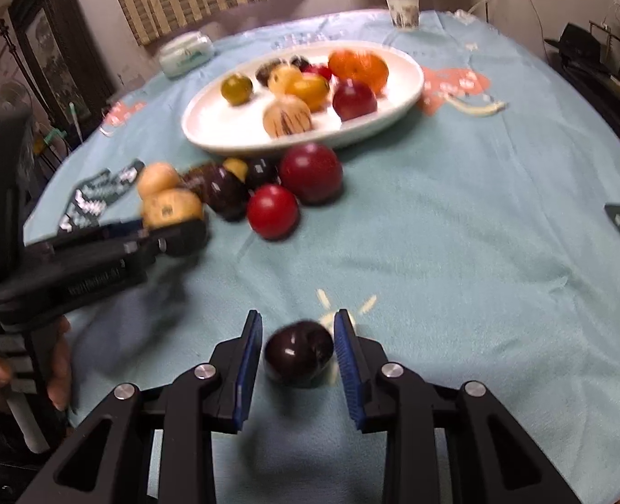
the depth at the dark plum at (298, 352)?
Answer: 10.3 cm
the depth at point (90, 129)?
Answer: 120.9 cm
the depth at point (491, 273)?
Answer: 13.0 cm
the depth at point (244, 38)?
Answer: 56.8 cm
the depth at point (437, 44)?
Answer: 33.2 cm
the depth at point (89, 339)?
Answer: 15.6 cm
